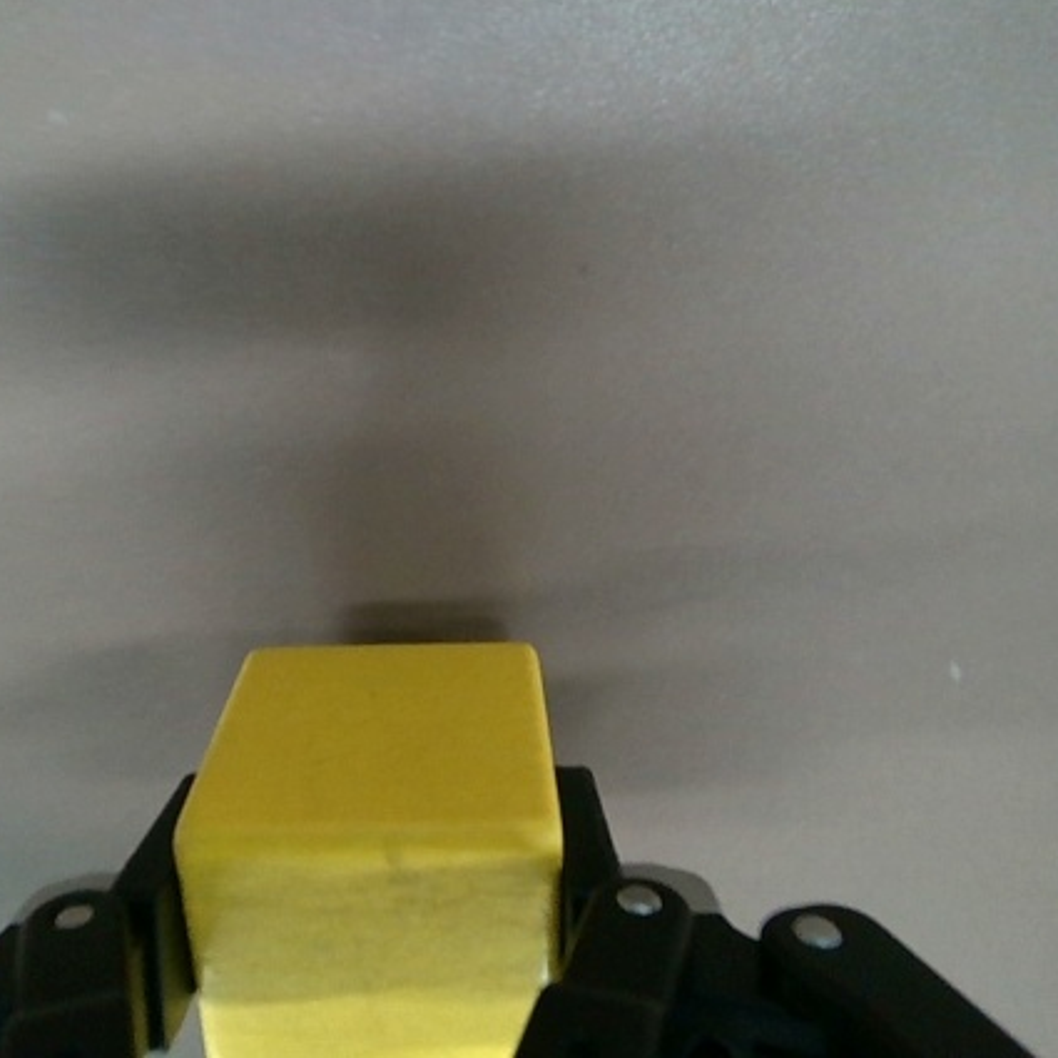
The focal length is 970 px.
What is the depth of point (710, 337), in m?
0.157
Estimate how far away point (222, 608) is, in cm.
17.9
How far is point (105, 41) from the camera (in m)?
0.147
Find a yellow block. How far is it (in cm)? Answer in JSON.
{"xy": [369, 832], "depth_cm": 12.1}
